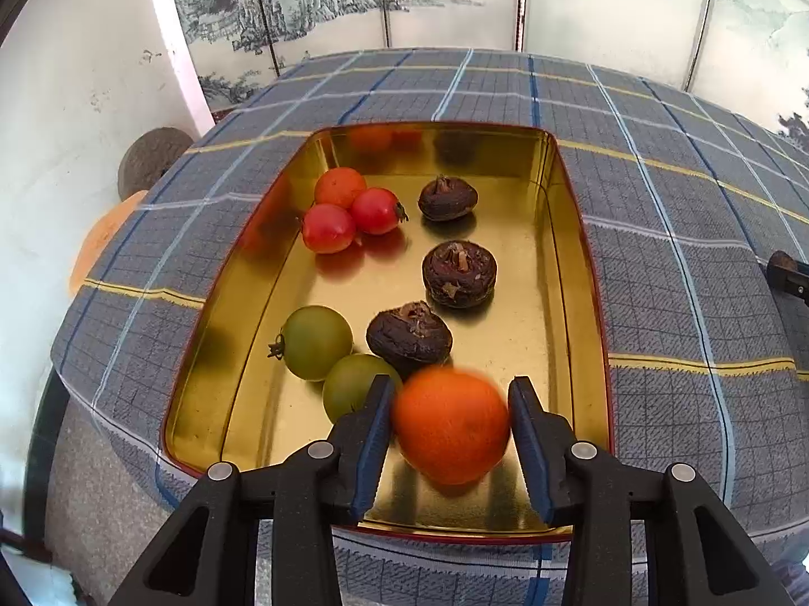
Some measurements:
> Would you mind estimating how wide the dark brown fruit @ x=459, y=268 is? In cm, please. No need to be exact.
Something like 4 cm.
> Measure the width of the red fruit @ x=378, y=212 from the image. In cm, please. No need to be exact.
Looks like 3 cm.
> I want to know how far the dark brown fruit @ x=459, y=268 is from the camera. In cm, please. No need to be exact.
About 17 cm.
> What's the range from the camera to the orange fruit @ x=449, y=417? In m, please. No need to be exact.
It's about 0.09 m away.
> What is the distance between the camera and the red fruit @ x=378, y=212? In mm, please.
Approximately 202 mm.
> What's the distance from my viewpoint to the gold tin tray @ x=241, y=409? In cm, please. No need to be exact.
That's 15 cm.
